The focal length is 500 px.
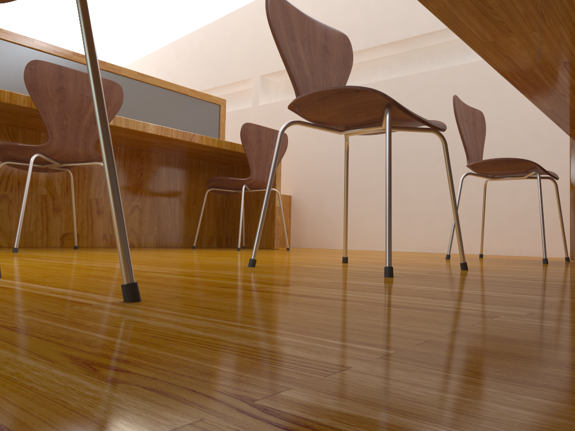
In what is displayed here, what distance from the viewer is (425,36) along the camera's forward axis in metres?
3.40

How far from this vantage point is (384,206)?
3.47 metres

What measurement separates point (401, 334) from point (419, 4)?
3.47 meters

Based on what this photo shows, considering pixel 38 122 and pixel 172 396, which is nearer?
pixel 172 396

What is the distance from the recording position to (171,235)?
303 centimetres

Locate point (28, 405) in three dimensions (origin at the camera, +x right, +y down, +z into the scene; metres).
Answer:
(-0.10, 0.08, 0.20)

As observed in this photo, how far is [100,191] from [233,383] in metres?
2.63

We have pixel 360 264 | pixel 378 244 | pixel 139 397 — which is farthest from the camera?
pixel 378 244

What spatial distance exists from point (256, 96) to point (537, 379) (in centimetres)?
422

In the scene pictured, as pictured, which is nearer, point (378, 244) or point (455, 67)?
point (455, 67)

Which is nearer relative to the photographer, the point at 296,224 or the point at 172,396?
the point at 172,396

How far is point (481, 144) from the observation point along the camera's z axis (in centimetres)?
227

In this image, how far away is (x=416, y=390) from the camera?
9.1 inches

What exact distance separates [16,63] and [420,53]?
260cm

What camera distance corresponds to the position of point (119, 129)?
2.32 metres

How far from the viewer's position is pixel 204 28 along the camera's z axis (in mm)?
4787

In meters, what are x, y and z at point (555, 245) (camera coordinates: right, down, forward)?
(1.50, 0.17, 2.78)

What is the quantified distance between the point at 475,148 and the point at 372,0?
191cm

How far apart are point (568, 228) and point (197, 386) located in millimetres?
2978

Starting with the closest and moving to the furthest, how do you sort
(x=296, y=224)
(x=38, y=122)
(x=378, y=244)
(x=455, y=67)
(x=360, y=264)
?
(x=360, y=264)
(x=38, y=122)
(x=455, y=67)
(x=378, y=244)
(x=296, y=224)

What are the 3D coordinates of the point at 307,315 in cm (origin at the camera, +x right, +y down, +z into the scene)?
(2, 9, 45)

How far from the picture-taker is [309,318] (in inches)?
17.1

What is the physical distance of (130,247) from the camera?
271 cm
